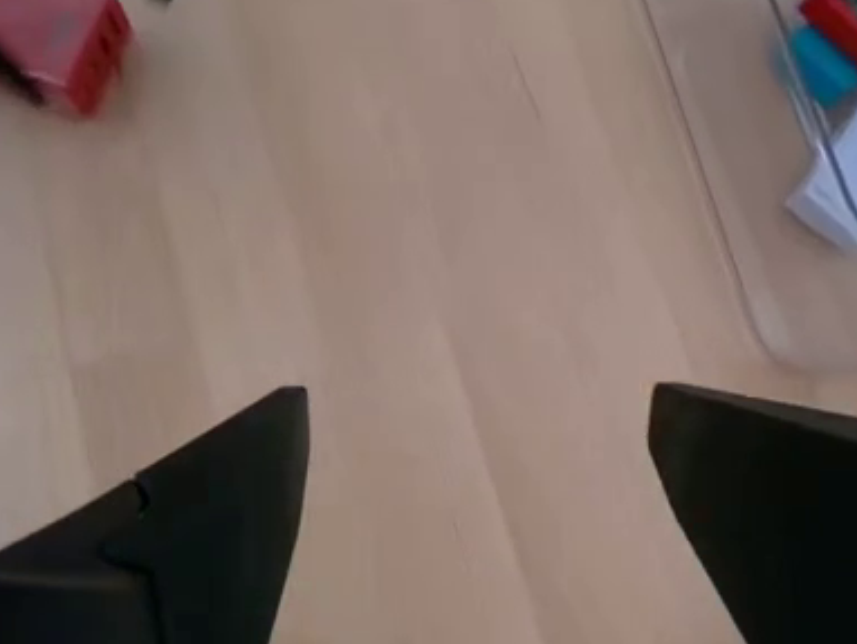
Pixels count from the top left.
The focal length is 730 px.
**If the camera pans right, does the red block seen at (52, 19) leave the frame earlier or later than whatever is at the centre right now?**
Earlier.

**After flipping this image so top swaps with bottom, is the blue block seen at (831, 72) on the left or right?**
Right.

**After spinning the image a half circle, would the red block seen at (52, 19) lie right or left of centre?**
Right.

